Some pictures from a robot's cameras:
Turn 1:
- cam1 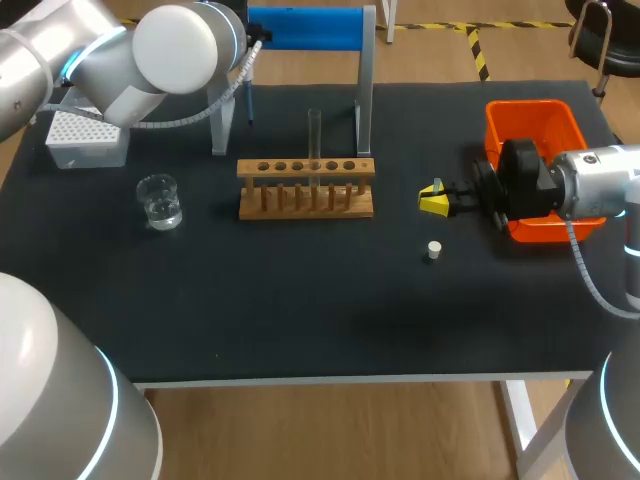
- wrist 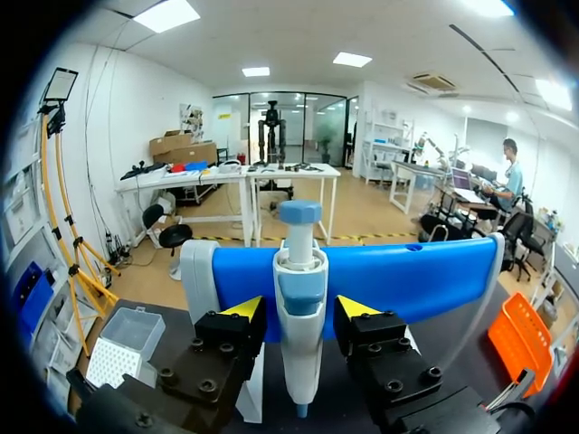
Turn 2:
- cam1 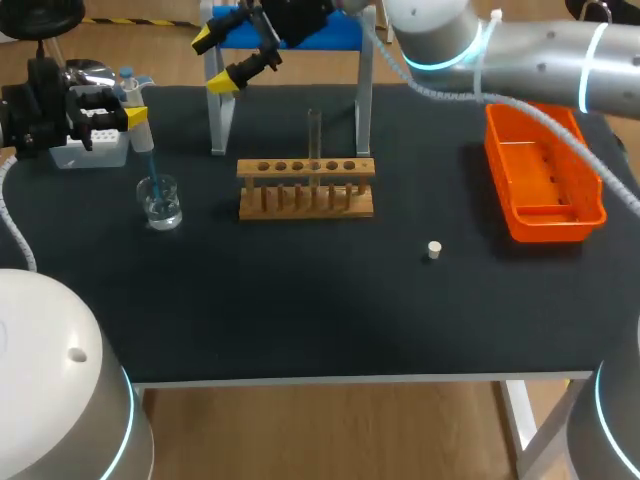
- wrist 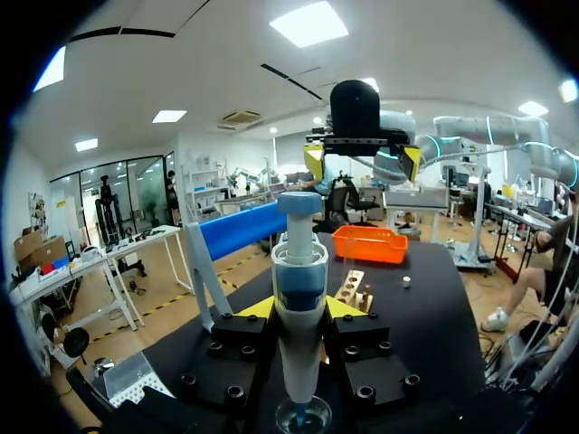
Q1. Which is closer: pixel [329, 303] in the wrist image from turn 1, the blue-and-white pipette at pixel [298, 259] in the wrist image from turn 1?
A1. blue-and-white pipette at pixel [298, 259] in the wrist image from turn 1

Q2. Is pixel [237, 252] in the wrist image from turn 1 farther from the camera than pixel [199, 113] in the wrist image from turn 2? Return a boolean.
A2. false

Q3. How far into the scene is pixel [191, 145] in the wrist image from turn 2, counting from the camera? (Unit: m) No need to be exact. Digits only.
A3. 4.13

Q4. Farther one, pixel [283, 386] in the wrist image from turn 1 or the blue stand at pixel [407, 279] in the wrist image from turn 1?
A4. pixel [283, 386] in the wrist image from turn 1

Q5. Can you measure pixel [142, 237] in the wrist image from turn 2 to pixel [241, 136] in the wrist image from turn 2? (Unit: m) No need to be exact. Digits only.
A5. 4.97

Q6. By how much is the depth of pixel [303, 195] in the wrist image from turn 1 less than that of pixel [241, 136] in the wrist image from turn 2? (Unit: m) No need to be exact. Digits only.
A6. 2.14

